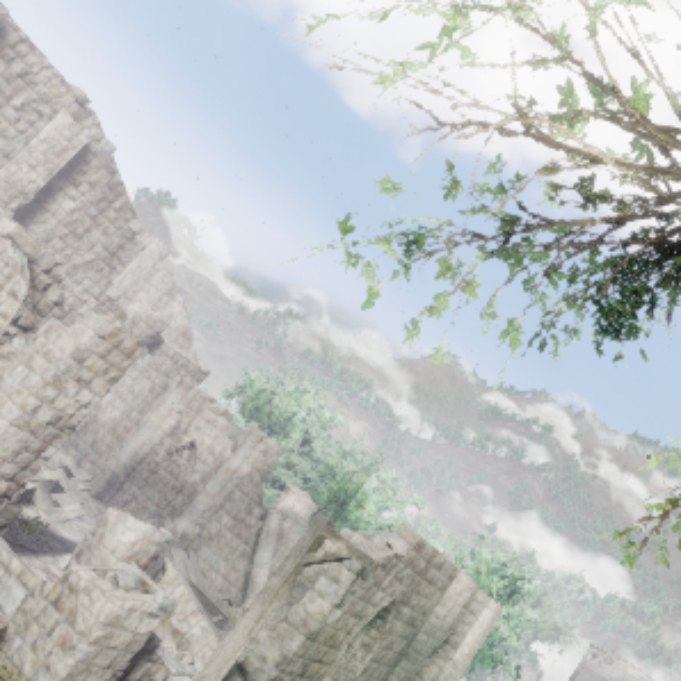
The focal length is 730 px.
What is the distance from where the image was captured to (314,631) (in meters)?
18.2

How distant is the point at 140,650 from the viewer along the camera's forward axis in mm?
13758

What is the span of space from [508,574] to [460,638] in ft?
28.0

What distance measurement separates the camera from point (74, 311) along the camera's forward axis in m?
33.9

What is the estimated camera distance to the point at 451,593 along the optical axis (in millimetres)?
24230

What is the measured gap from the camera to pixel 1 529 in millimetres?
16275

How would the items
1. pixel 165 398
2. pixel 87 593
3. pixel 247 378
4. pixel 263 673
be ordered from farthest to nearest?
pixel 247 378, pixel 165 398, pixel 263 673, pixel 87 593

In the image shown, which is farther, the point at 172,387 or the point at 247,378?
the point at 247,378

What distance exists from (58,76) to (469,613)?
25308mm

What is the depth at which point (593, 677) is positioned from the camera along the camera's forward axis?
71.4 metres

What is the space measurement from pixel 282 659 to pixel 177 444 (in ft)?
50.7

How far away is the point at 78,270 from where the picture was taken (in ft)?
109

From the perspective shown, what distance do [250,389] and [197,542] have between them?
18.1m

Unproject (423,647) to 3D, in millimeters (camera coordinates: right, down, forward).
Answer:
(2906, 10339, 23902)

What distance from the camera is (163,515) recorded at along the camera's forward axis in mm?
30623

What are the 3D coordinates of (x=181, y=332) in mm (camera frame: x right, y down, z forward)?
(-8406, -280, 42302)

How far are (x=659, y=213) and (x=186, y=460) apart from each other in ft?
101

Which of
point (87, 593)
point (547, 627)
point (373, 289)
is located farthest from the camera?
point (547, 627)

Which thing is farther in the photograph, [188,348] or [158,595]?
[188,348]

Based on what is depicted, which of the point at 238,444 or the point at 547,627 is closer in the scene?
the point at 238,444

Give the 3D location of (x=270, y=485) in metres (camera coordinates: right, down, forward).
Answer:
(-3.55, 8.20, 41.34)

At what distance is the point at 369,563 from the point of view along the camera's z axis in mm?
12358

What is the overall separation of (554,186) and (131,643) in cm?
1272
